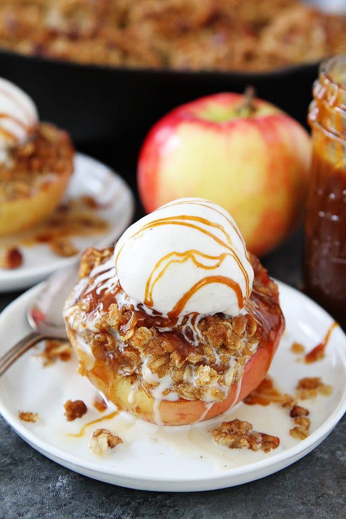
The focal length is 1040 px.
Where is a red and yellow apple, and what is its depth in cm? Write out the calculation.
Position in the image: (230, 163)
Endpoints: (147, 136), (305, 189)
Size in pixels = √((305 - 147)² + (189 - 136)²) = 167 px
Physical size ≈ 8.0 cm
Distance = focal length · physical size / size in pixels = 1040 · 8.0 / 167 = 49.8 cm
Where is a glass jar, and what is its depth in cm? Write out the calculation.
Position in the image: (327, 191)
Endpoints: (327, 308), (331, 59)
Size in pixels = √((331 - 327)² + (308 - 59)²) = 249 px
Physical size ≈ 11.0 cm
Distance = focal length · physical size / size in pixels = 1040 · 11.0 / 249 = 45.9 cm
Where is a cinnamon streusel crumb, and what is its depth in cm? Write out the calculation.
Position in the image: (244, 436)
Endpoints: (213, 430), (279, 444)
Size in pixels = √((279 - 213)² + (444 - 430)²) = 67 px
Physical size ≈ 2.4 cm
Distance = focal length · physical size / size in pixels = 1040 · 2.4 / 67 = 37.3 cm
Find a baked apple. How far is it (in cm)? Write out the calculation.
Position in the image: (175, 315)
Endpoints: (145, 419), (210, 203)
Size in pixels = √((210 - 145)² + (419 - 203)²) = 226 px
Physical size ≈ 8.2 cm
Distance = focal length · physical size / size in pixels = 1040 · 8.2 / 226 = 37.7 cm
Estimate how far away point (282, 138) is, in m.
0.498
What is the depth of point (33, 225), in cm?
52.8
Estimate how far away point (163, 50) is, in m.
0.622
